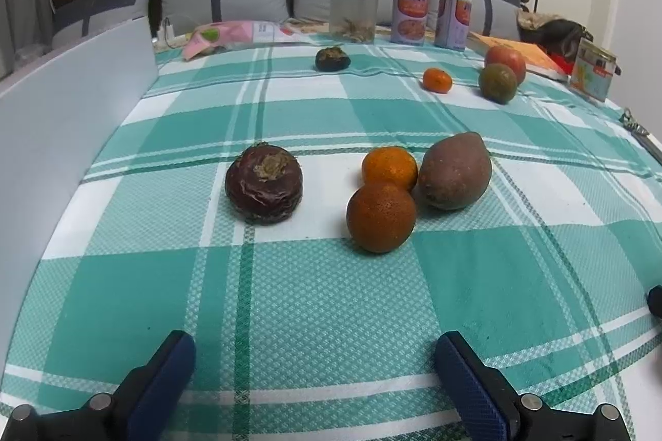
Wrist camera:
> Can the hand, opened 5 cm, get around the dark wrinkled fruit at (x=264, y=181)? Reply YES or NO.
YES
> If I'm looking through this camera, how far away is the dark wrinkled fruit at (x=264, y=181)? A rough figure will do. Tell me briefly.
15 cm or so.
